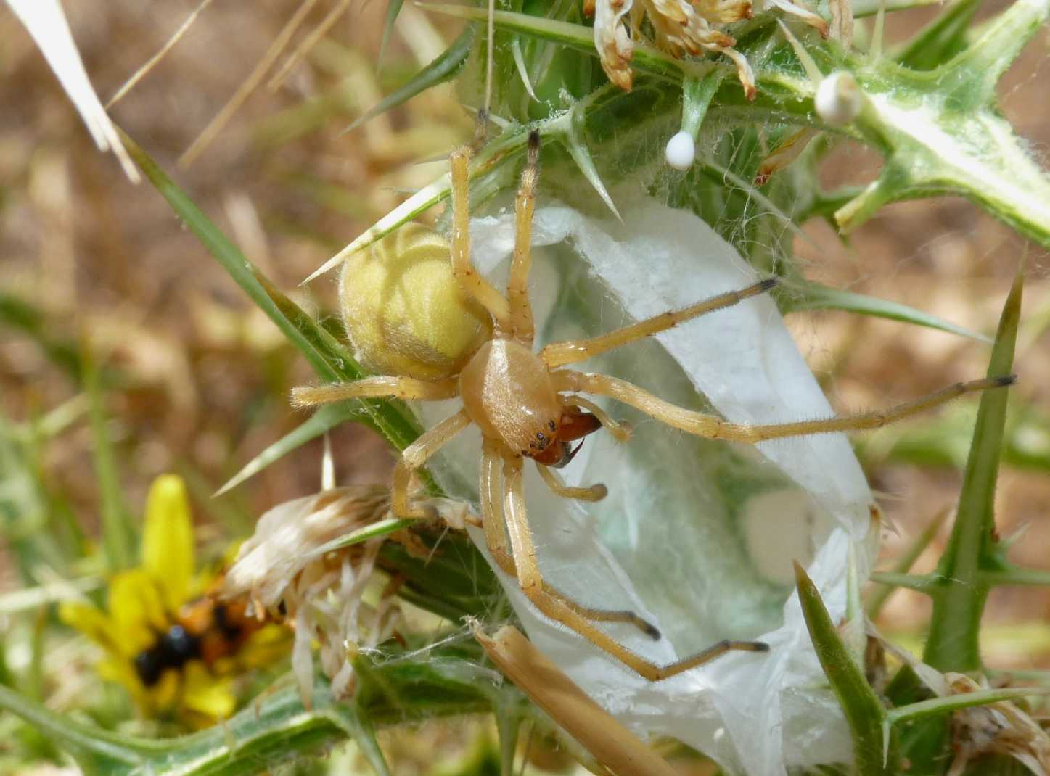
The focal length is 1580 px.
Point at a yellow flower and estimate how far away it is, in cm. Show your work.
Pixel: (174, 624)
Edges: (153, 481), (206, 724)
Span in the image = sqrt((206 - 153)^2 + (724 - 481)^2) = 249 px
Real span: about 1.4 cm
Distance from the camera = focal length * real span / span in the image = 1580 * 1.4 / 249 = 8.9 cm
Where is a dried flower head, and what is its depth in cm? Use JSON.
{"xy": [326, 576], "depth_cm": 6.8}
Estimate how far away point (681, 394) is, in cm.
7.1
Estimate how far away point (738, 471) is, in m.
0.068
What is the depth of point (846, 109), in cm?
5.4
